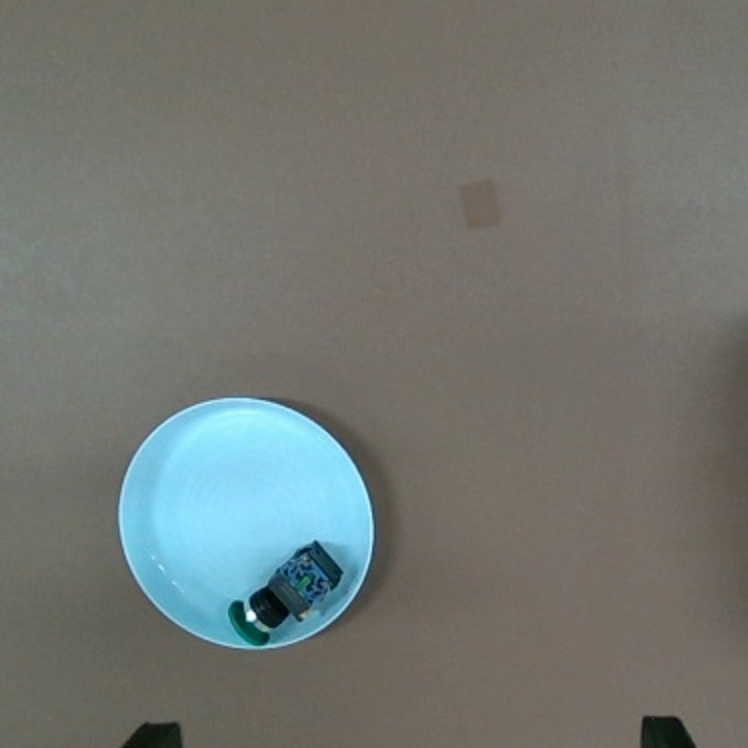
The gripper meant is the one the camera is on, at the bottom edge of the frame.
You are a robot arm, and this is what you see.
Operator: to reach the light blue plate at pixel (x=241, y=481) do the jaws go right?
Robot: nope
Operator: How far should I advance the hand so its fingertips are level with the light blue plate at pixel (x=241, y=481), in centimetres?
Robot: Looking down the gripper's axis, the fingertips are behind the light blue plate at pixel (x=241, y=481) by 40.2 cm.
